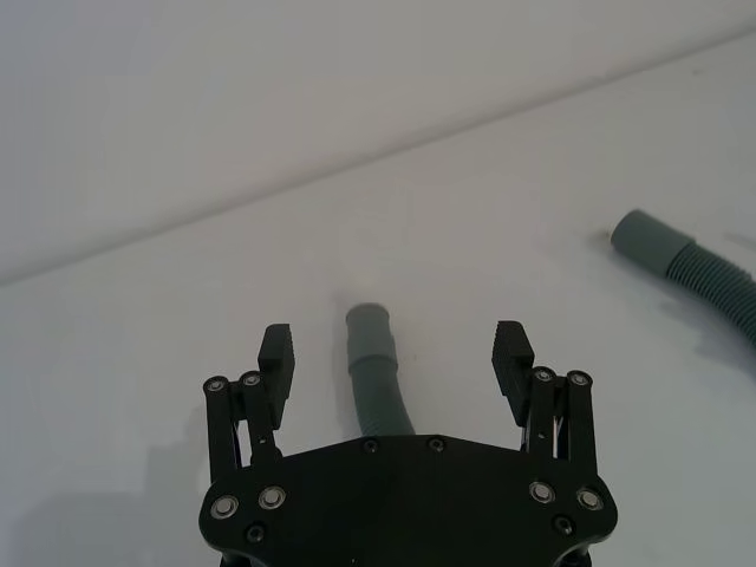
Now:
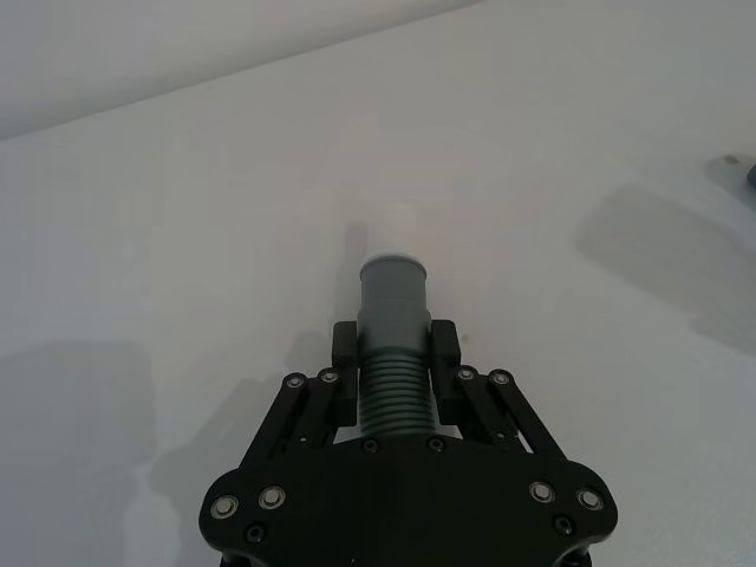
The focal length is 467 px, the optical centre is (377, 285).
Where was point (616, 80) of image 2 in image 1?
[531, 186]
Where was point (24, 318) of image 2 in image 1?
[131, 354]
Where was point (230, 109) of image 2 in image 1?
[262, 221]
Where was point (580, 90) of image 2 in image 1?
[505, 194]
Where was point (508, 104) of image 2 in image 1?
[452, 207]
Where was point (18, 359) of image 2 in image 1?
[128, 378]
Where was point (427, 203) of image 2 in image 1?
[392, 275]
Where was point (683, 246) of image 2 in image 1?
[573, 294]
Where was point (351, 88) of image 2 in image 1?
[344, 203]
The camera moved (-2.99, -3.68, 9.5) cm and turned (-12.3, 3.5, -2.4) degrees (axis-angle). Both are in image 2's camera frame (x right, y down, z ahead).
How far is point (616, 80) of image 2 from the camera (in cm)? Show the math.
Match in image 1: (531, 186)
Lens distortion: small
Corrected for the turn = (531, 186) rotated by (12.3, -3.5, 2.4) degrees = (516, 84)
Parallax in x = 516 - 616 = -100 px
Pixels from centre = 516 - 377 = 139 px
Depth = (focal length * move right - pixels from centre * move ahead) / parallax = (467 * (-2.99) - 139 * 9.5) / (-100) = (-1396.33 - 1320.5) / (-100) = -2716.83 / (-100) = 27.2 cm
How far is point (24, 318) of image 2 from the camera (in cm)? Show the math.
Match in image 1: (131, 354)
Lens distortion: small
Corrected for the turn = (131, 354) rotated by (12.3, -3.5, 2.4) degrees = (94, 243)
Parallax in y = 243 - 318 = -75 px
Pixels from centre = 243 - 285 = -42 px
Depth = (focal length * move down - pixels from centre * move ahead) / parallax = (467 * (-3.68) - (-42) * 9.5) / (-75) = (-1718.56 - (-399)) / (-75) = -1319.56 / (-75) = 17.6 cm
